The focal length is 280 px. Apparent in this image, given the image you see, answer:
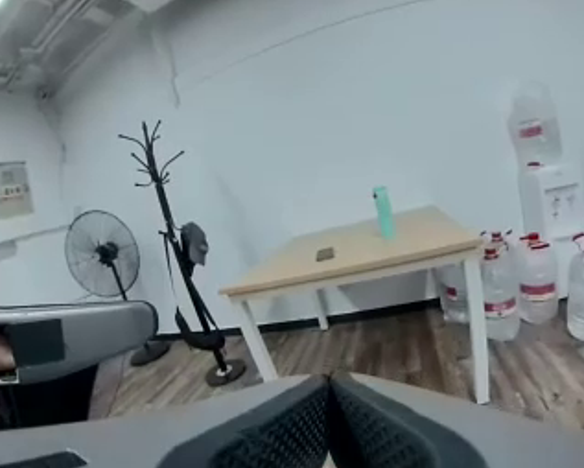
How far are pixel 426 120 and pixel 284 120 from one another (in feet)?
3.50

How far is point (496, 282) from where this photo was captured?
4.280ft

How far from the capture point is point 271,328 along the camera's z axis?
8.188ft

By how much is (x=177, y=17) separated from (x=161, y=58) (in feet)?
1.39

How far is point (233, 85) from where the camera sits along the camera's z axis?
2199 mm

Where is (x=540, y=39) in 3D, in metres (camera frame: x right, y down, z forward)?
(1.806, -1.492, 1.366)

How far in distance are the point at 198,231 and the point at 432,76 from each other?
1986 mm

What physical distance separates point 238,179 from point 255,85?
30.77 inches

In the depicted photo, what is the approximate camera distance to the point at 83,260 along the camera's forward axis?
8.752 ft

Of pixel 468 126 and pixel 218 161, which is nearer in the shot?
pixel 468 126

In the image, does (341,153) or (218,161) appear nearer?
(341,153)

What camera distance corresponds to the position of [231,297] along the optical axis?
3.978 feet

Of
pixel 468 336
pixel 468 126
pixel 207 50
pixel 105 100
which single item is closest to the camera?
pixel 468 336

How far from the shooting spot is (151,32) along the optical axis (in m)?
2.33

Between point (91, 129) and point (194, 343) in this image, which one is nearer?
point (194, 343)

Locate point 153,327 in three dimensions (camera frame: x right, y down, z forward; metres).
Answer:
(-0.084, 0.055, 0.159)

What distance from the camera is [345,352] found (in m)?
1.82

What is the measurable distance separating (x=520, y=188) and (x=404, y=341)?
1.39m

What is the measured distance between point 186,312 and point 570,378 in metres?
3.08

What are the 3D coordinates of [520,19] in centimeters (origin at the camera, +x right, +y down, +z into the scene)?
(165.5, -164.9, 138.9)

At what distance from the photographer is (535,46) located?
4.582ft

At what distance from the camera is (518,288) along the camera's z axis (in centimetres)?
136.0

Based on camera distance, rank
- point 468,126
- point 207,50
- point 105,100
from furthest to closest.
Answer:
point 105,100 > point 207,50 > point 468,126
